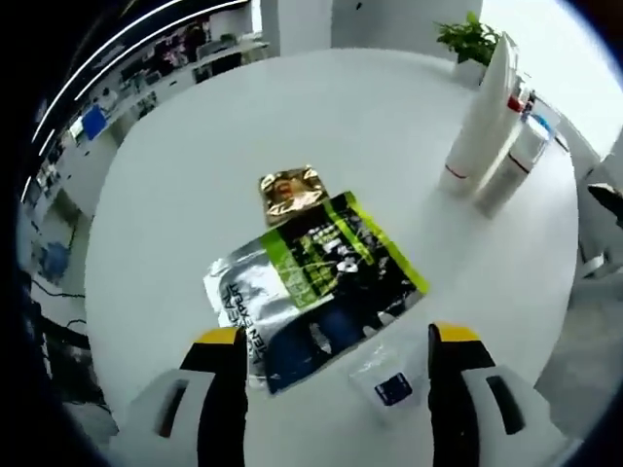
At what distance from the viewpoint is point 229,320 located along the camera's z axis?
0.14 metres

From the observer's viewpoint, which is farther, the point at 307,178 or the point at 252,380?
the point at 307,178

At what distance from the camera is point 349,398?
11.4 centimetres

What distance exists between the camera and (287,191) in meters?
0.20

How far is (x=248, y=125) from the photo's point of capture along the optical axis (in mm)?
275

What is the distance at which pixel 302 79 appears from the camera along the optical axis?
391mm

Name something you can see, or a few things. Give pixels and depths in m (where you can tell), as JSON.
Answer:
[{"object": "small clear sachet", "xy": [386, 381]}, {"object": "bottle", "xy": [512, 163]}, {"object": "small gold sachet", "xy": [289, 189], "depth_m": 0.201}, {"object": "tube", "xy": [479, 123], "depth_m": 0.116}]

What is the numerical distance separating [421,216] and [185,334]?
244 mm

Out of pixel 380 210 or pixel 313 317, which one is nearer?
pixel 313 317

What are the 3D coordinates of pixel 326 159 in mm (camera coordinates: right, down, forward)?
(-5, -93, 225)

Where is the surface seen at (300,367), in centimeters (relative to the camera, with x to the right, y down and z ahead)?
(-2.2, 9.0, 12.4)

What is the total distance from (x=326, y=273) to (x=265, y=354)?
78 millimetres

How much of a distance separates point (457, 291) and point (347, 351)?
105 mm

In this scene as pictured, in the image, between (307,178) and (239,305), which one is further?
(307,178)

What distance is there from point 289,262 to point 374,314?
77mm

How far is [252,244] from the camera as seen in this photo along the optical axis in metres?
0.17

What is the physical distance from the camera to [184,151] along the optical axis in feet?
0.83

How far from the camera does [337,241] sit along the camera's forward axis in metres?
0.17
